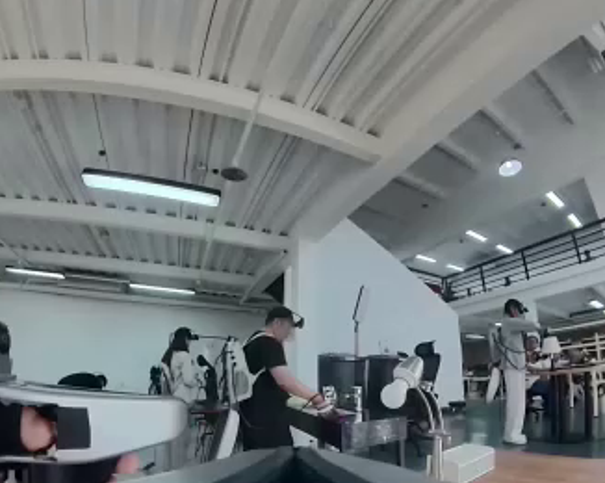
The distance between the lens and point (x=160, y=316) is 4.73 m.
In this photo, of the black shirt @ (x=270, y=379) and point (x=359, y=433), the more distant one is the black shirt @ (x=270, y=379).
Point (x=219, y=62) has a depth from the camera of 1.69 m.
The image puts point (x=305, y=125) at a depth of 1.96 m.
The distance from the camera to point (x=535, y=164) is 5.63 m.
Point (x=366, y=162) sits 2.34 m from the camera.
